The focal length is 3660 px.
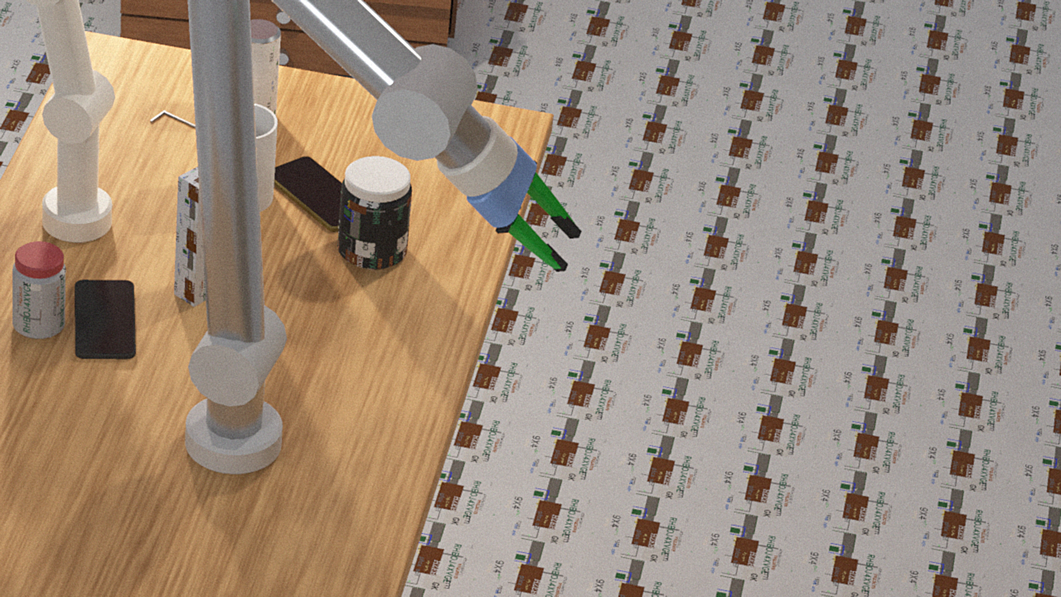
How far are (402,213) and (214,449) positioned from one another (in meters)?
0.452

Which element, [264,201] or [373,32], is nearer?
[373,32]

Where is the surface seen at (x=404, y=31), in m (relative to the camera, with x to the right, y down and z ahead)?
(-0.216, -0.459, 6.291)

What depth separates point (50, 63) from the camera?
426.1 centimetres

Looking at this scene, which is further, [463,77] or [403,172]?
[403,172]

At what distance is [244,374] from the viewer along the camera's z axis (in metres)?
3.980

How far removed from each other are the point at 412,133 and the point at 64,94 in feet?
2.543

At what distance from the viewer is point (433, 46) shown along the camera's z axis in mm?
3666

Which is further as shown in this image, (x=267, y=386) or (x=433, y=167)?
(x=433, y=167)

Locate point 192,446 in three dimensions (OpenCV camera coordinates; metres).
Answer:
(-0.376, 0.165, 4.065)

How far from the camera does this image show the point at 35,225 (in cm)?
440.2

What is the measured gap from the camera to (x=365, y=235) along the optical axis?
171.39 inches

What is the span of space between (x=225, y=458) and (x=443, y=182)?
639 millimetres

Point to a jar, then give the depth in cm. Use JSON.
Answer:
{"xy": [39, 290], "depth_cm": 417.7}

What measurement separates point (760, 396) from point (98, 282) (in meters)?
1.698

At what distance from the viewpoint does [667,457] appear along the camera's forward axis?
5615 mm

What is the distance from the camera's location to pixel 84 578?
12.816 feet

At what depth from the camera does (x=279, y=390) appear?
4191 mm
